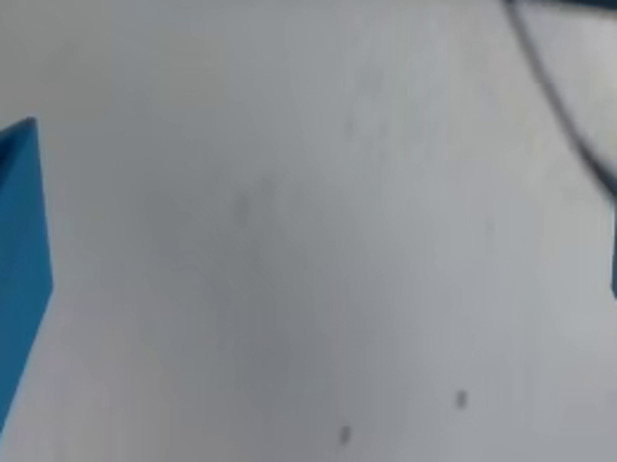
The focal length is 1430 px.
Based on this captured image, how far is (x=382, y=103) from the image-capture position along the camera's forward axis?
0.38 metres

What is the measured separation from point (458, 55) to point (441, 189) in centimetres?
3.9

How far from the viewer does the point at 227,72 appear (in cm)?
37.9

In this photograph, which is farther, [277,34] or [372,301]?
[372,301]

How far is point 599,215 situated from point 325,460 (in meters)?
0.11

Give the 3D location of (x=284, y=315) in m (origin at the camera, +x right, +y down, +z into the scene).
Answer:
(-0.007, 0.024, 0.412)

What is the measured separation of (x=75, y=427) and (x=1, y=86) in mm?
108

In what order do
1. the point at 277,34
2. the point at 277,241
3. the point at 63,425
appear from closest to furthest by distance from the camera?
the point at 277,34
the point at 277,241
the point at 63,425

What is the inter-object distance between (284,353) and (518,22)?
0.388 feet

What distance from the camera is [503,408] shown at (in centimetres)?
42.7

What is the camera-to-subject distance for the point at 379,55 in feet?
1.23

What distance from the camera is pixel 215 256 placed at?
1.324 ft

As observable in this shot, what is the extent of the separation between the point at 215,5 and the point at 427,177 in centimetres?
7.5

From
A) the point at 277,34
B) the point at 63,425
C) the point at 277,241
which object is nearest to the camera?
the point at 277,34

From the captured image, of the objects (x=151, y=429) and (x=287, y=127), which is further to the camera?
(x=151, y=429)

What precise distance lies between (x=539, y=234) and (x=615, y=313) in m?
0.03

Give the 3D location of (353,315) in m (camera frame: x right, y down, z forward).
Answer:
(0.013, 0.024, 0.412)

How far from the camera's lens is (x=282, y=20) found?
37.2cm

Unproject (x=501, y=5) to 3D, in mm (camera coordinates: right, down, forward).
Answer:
(50, -58, 369)

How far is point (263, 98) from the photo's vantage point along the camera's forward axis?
0.38 meters

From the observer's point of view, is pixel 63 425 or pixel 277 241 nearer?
pixel 277 241

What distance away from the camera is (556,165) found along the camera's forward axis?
1.281 feet

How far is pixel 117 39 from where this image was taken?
0.37 meters
